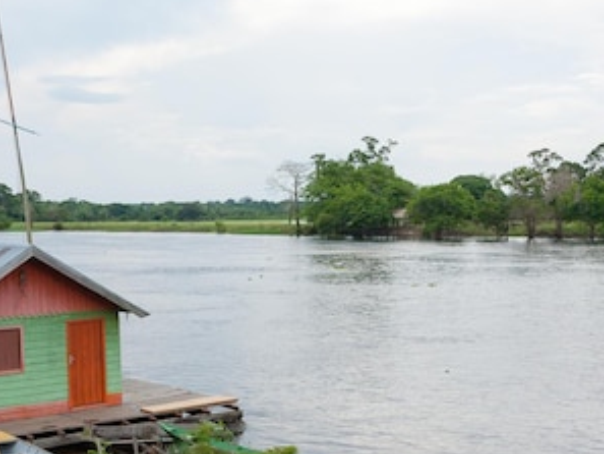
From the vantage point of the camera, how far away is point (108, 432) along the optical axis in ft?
71.8

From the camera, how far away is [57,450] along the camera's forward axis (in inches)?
834

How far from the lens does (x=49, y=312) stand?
22170 mm

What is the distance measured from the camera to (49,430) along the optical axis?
67.9ft

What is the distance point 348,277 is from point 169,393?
53880 mm

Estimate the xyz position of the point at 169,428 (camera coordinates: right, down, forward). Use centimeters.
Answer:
(-321, 491, 2279)

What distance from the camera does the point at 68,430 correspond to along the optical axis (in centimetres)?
2111

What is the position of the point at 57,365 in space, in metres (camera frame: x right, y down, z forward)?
(-5.94, 3.37, 22.57)

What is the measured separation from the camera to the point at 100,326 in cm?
2319

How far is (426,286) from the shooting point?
71.0m

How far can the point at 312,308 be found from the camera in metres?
58.0

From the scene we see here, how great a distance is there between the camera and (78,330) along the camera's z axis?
74.6 feet

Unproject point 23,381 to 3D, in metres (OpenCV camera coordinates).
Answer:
(-6.64, 3.69, 21.95)
